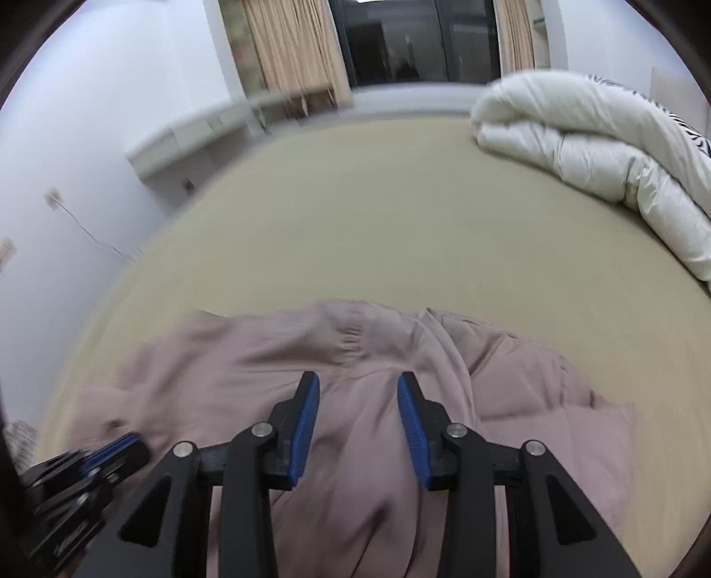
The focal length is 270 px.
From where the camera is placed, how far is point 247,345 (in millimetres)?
185

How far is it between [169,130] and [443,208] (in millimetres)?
1388

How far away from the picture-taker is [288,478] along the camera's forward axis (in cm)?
6.1

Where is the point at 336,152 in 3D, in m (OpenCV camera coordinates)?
(-0.052, -0.404, 0.625)

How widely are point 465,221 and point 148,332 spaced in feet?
1.39

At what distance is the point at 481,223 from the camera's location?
0.30 meters

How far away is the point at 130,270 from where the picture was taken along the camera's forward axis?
42.6 centimetres

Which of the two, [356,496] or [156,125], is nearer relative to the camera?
[356,496]

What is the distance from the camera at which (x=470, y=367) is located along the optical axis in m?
0.14

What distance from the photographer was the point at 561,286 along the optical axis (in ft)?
0.69

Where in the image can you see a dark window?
(413, 40)

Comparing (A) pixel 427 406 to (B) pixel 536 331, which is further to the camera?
(B) pixel 536 331

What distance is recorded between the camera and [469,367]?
0.14m

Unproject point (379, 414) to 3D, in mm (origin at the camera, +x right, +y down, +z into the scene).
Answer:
(12, 55, 134)

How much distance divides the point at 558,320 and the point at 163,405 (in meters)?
0.33

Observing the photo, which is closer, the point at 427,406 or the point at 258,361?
the point at 427,406

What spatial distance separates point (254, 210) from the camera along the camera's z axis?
0.45m

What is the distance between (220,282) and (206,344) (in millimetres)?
138
